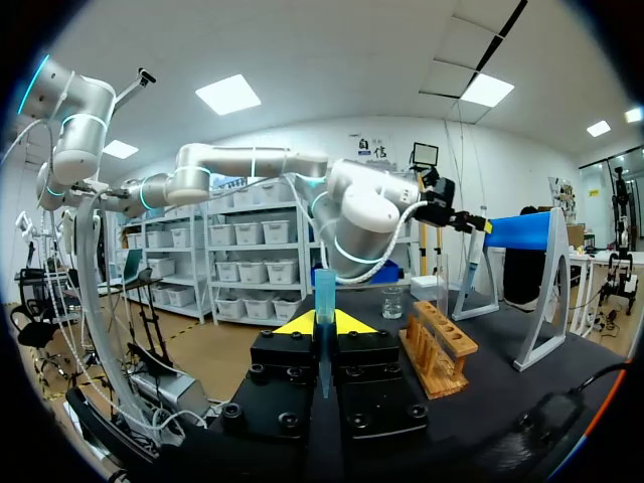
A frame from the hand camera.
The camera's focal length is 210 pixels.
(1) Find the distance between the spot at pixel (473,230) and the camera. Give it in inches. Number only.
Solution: 17.3
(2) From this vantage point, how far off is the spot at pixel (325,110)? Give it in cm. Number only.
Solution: 245.0
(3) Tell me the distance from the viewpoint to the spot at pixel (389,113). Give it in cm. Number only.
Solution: 247.3
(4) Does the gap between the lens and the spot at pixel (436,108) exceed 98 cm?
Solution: Yes.
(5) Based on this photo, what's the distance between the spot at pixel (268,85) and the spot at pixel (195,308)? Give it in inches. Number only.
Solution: 114.5
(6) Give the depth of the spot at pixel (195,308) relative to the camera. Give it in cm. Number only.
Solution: 235.9
